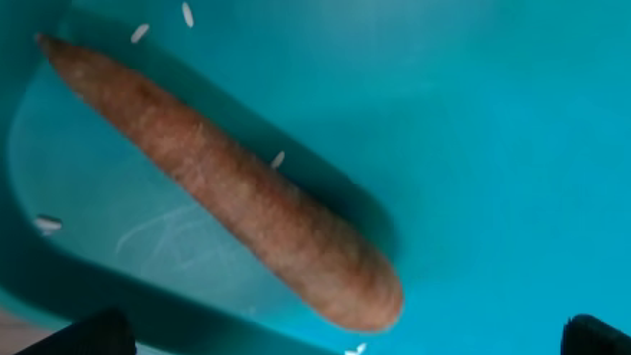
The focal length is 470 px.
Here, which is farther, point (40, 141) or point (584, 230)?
point (584, 230)

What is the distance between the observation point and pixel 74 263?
5.77 inches

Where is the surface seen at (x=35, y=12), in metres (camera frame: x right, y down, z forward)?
(-0.067, -0.040, 0.116)

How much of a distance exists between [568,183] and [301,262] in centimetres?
10.6

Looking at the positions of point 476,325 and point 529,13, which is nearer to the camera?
point 529,13

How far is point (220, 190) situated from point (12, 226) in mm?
62

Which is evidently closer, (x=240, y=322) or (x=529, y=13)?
(x=529, y=13)

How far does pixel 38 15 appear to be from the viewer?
0.383 feet

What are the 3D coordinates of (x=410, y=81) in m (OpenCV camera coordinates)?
(0.030, -0.030, 0.143)

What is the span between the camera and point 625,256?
0.19 metres

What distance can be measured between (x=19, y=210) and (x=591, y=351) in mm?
148

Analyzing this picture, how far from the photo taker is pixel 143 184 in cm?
14.3

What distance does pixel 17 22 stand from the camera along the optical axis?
114 mm

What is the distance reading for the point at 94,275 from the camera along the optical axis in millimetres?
149

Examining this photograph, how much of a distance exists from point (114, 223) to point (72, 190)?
0.01m

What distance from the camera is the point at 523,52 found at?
14.5 centimetres

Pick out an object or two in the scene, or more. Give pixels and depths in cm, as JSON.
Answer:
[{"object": "carrot", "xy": [226, 181], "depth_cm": 12.7}]

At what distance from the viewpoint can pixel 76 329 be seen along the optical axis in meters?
0.08
